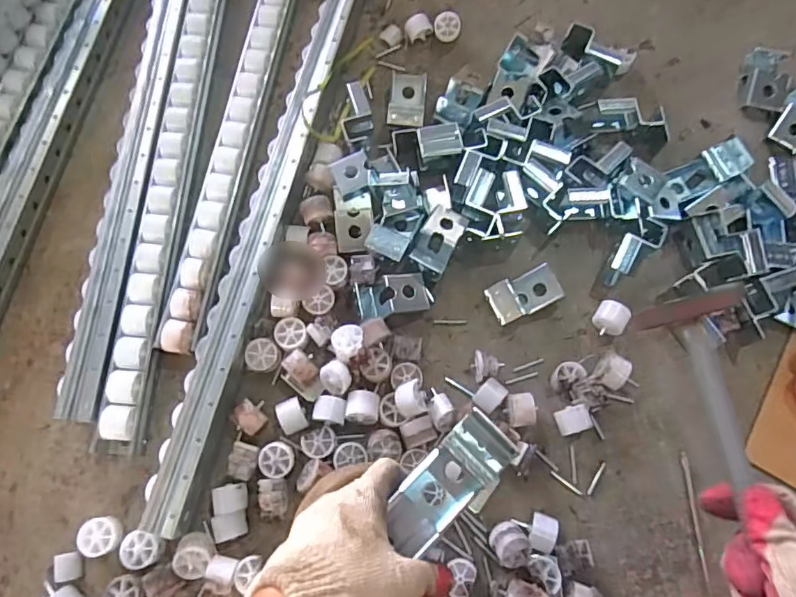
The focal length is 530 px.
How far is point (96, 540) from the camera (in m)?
0.517
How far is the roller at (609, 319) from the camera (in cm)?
60.4
